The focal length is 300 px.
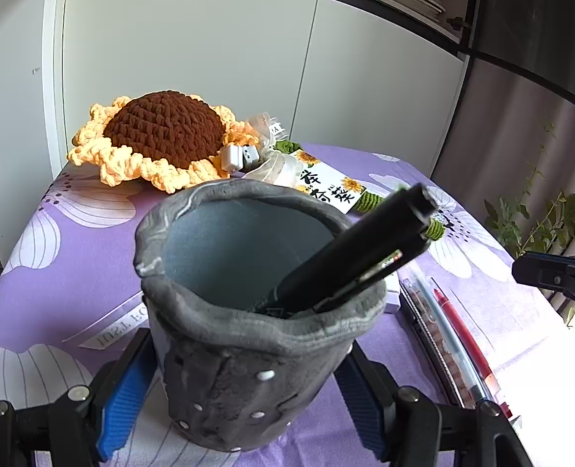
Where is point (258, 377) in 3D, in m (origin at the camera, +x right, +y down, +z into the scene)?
(-0.006, 0.034, 0.066)

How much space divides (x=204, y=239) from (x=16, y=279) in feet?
0.554

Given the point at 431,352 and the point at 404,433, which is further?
the point at 431,352

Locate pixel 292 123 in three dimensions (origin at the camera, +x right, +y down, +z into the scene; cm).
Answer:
(1.8, -26.1, 68.6)

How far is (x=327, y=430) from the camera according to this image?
0.129m

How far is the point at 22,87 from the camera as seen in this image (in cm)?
35.0

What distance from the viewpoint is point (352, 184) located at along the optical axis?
0.315 meters

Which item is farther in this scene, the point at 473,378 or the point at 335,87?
the point at 335,87

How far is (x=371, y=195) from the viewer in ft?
1.039

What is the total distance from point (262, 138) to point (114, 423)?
28.8 cm

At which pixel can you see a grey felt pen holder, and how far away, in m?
[246,289], 0.112 m

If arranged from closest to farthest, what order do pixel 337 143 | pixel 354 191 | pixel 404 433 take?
pixel 404 433 < pixel 354 191 < pixel 337 143

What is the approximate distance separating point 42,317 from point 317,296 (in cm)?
16.9

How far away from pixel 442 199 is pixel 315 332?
47.3 cm

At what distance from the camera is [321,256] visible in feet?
0.243

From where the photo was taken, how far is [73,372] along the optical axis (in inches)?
4.51

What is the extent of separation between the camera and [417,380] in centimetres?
16.6

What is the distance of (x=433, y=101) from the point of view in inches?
30.25

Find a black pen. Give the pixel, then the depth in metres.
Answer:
(349, 255), 0.068 metres
